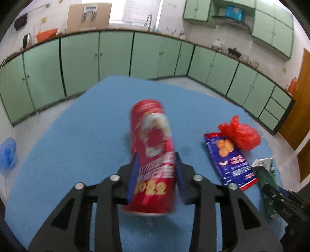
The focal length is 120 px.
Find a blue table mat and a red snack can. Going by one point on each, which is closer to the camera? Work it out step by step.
Blue table mat: at (68, 145), depth ≈ 16.1 cm
Red snack can: at (153, 155), depth ≈ 11.3 cm
Comparison: 11.3 < 16.1
Answer: red snack can
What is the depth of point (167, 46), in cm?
149.0
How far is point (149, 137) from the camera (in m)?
0.13
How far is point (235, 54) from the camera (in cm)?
148.7
